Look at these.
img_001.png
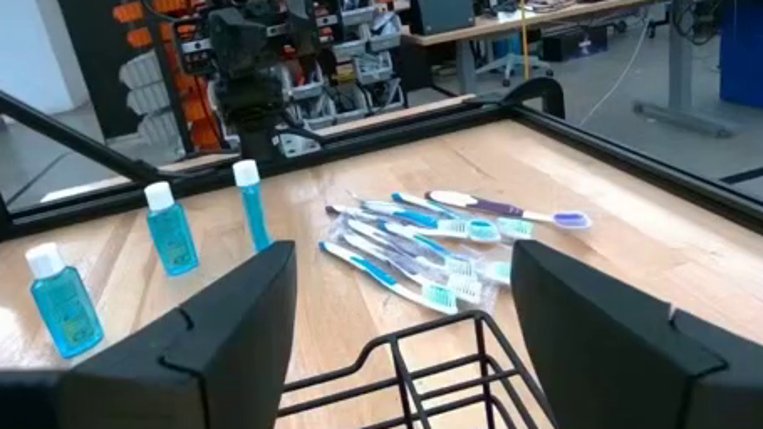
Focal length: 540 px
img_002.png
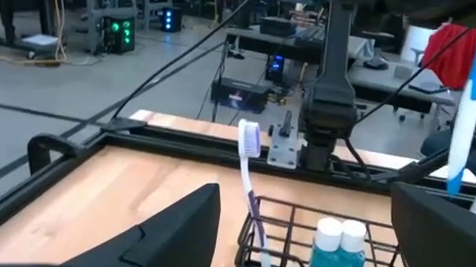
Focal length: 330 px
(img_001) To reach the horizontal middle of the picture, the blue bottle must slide right.
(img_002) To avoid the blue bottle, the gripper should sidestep left.
